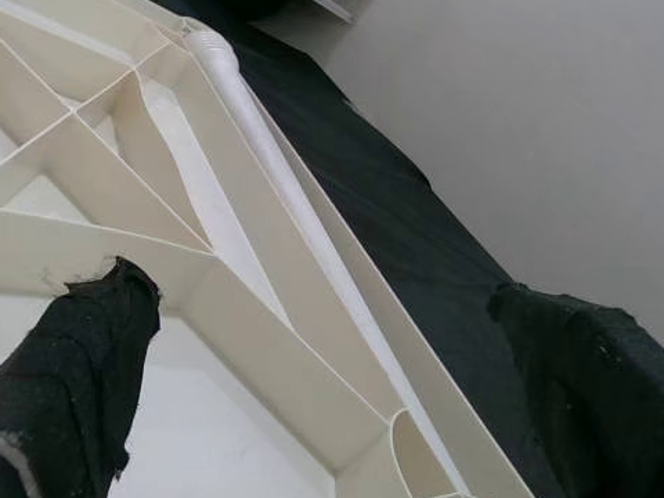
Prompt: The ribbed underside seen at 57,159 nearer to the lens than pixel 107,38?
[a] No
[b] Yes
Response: [b] Yes

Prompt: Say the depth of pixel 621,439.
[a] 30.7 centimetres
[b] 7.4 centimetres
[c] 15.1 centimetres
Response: [b] 7.4 centimetres

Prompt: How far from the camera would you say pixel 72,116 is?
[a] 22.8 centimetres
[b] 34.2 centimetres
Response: [a] 22.8 centimetres

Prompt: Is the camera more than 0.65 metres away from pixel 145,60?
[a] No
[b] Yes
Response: [a] No

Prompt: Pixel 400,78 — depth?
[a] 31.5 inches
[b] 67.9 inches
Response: [a] 31.5 inches

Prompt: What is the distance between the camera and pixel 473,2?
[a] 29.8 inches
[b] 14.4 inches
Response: [a] 29.8 inches

